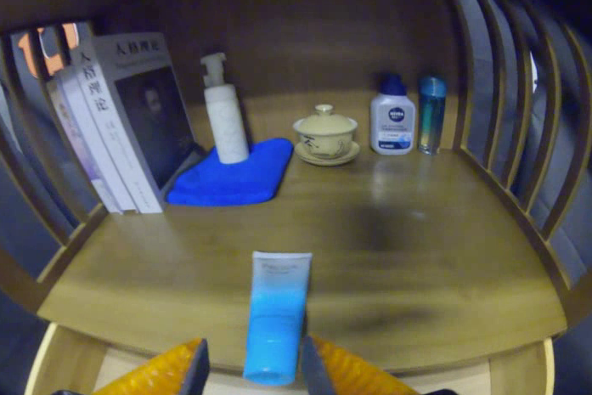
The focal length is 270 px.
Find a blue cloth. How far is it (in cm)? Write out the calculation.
Position in the image: (217, 183)
Opposite edges: (173, 185), (285, 167)
Apparent size = sqrt((285 - 173)^2 + (185 - 167)^2) = 113 px
Physical size ≈ 14.2 cm
Distance = focal length * physical size / apparent size = 270 * 14.2 / 113 = 33.9 cm
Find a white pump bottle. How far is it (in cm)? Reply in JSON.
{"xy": [222, 100], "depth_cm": 31.0}
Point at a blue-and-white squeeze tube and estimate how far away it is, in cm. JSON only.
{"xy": [282, 268], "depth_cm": 20.2}
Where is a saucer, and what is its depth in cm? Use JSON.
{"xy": [346, 158], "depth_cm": 32.7}
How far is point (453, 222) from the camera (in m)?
0.226
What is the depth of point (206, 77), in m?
0.302
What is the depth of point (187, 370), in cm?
10.3
